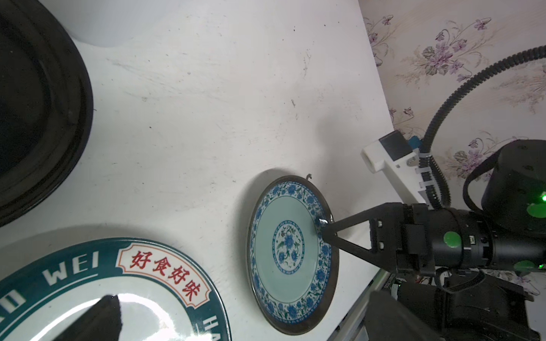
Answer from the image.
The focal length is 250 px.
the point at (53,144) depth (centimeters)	14.2
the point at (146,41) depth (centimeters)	20.8
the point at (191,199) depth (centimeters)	21.7
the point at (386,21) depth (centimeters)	64.9
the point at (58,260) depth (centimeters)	13.4
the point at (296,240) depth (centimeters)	30.4
